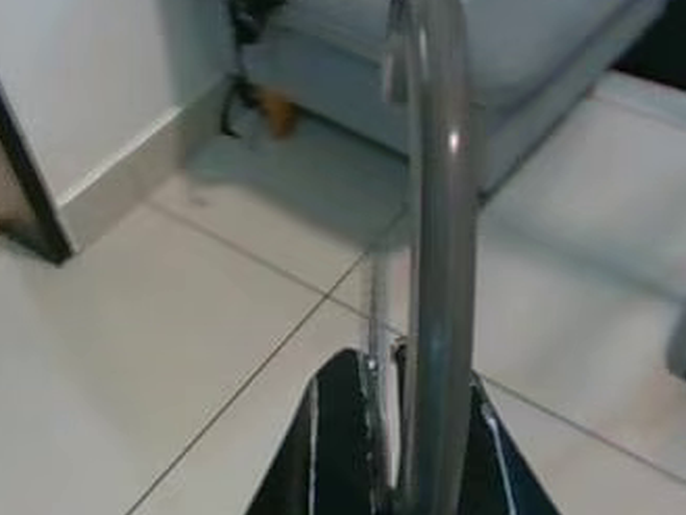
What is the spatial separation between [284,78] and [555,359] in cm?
46.0

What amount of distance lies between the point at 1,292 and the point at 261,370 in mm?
383

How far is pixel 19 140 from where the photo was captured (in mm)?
966

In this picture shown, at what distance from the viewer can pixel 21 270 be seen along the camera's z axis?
1.131m

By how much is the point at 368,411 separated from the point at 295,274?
1.011 metres

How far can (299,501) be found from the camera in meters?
0.075

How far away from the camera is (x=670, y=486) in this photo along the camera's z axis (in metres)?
0.860

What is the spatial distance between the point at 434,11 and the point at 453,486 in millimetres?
38

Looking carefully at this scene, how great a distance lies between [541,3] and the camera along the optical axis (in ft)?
2.862

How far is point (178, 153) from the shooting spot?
121.7 cm

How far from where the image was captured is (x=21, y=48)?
3.103ft

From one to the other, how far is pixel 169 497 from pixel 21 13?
559mm

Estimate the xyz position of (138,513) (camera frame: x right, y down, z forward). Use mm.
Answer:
(-220, 275, 893)

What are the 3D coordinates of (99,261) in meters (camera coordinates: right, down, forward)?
(-0.332, 0.005, 1.131)

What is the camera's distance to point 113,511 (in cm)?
89.5

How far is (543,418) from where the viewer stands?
3.027 feet

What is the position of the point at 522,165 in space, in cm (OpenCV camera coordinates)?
(24.9, -12.9, 118.6)
